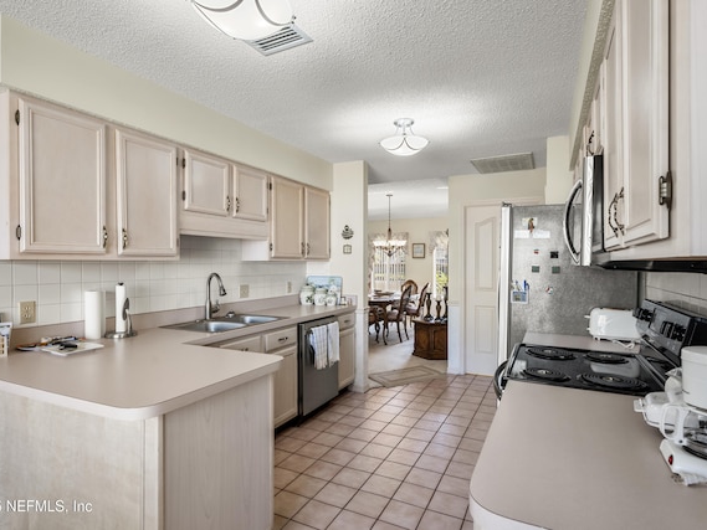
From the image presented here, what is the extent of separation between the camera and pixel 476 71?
2187 millimetres

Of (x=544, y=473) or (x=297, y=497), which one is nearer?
(x=544, y=473)

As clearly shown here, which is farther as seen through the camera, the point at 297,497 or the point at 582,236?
the point at 297,497

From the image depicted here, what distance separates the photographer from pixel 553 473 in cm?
84

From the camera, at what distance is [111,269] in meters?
2.43

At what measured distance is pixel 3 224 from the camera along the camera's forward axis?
5.79 ft

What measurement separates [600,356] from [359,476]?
148 centimetres

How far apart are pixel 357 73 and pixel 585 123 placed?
3.93 ft

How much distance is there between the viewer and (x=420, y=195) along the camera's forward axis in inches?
253

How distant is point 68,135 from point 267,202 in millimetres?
1505

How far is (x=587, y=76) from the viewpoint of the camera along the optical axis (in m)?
1.64

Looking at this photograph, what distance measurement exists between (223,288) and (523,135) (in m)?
2.61

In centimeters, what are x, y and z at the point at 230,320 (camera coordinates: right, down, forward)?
(-93, 42, 311)

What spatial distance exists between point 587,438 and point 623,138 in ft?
2.40

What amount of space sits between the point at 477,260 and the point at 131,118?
143 inches

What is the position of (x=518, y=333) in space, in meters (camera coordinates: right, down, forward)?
(1.01, 0.42, 2.51)

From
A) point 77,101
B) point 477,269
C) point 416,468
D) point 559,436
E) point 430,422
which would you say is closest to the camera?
point 559,436

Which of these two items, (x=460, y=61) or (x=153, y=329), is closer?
(x=460, y=61)

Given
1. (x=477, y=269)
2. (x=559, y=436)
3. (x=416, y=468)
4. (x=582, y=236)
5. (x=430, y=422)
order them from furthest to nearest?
(x=477, y=269) → (x=430, y=422) → (x=416, y=468) → (x=582, y=236) → (x=559, y=436)

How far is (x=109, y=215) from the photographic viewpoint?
2.13 metres

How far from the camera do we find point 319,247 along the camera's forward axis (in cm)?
398

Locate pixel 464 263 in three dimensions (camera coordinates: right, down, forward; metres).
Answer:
(1.25, -0.01, 4.67)

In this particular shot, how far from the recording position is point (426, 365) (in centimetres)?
509
